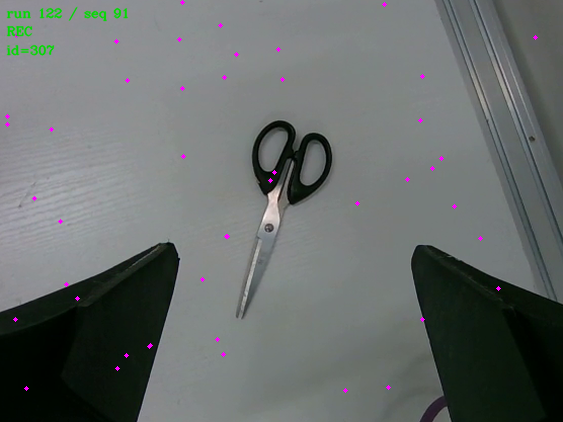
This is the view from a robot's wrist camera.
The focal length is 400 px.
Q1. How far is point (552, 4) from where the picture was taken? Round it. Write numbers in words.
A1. Thirty-eight centimetres

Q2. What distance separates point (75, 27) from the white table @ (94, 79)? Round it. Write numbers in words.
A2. Five centimetres

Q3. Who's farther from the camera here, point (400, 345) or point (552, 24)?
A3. Point (552, 24)

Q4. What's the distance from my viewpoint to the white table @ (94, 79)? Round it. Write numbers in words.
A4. Thirty-one centimetres

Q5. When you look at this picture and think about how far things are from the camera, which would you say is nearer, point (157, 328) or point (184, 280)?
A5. Point (157, 328)

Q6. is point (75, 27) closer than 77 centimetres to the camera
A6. Yes

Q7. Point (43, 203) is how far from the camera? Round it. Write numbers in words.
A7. Twenty-nine centimetres

